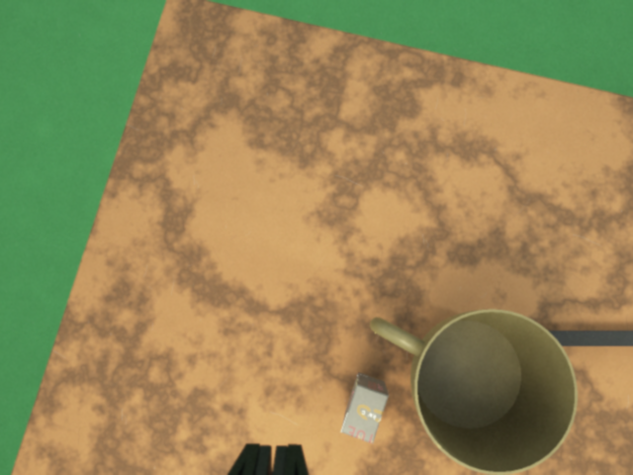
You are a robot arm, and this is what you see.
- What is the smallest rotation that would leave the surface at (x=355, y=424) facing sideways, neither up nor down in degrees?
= 90
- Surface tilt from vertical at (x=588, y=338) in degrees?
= 90
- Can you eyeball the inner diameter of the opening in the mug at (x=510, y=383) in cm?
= 9
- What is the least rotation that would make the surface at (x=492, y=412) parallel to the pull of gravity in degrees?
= 90
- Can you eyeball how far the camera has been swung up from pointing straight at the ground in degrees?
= 9
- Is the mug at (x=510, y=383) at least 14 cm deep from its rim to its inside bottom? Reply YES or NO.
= NO
